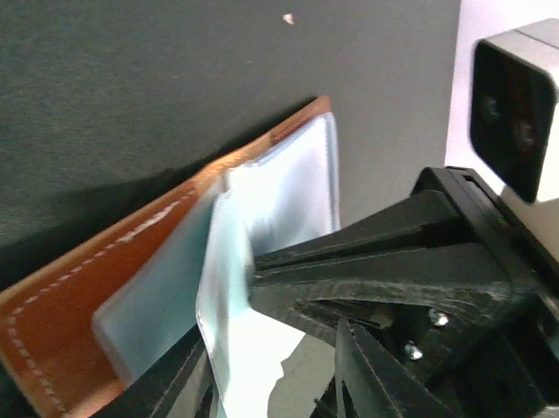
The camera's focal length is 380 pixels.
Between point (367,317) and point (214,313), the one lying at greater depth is point (367,317).
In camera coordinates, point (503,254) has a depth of 0.12 m.
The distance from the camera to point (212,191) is 0.12 m.
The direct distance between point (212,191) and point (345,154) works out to 0.12 m.
